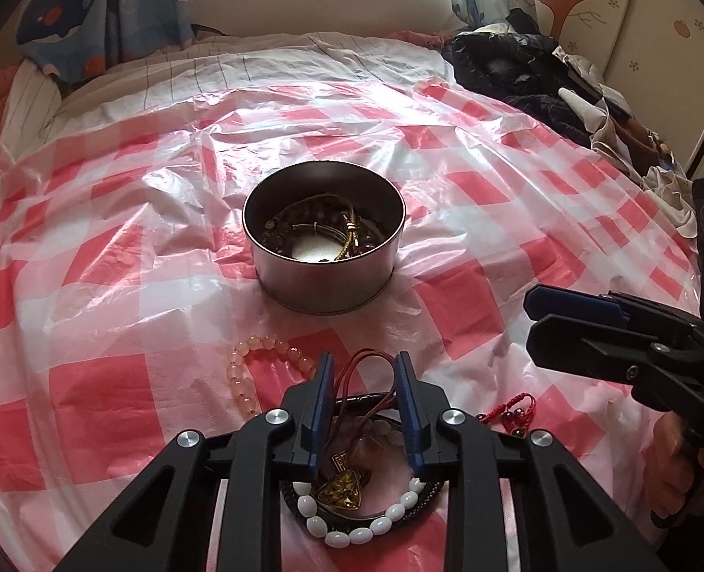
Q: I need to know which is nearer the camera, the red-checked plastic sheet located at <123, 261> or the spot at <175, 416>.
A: spot at <175, 416>
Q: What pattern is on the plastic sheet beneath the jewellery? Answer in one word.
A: Checked
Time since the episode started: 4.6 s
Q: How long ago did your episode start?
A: The episode started 4.6 seconds ago.
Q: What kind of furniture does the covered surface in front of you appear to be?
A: A bed
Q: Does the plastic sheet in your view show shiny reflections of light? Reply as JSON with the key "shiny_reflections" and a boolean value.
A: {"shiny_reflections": true}
